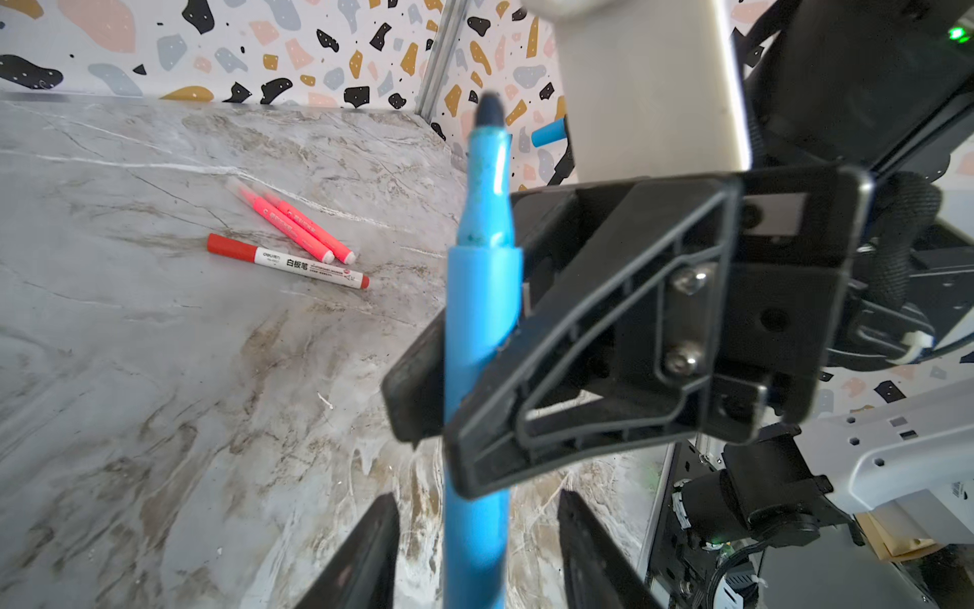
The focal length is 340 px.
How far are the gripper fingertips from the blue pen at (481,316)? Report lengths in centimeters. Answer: around 5.6 cm
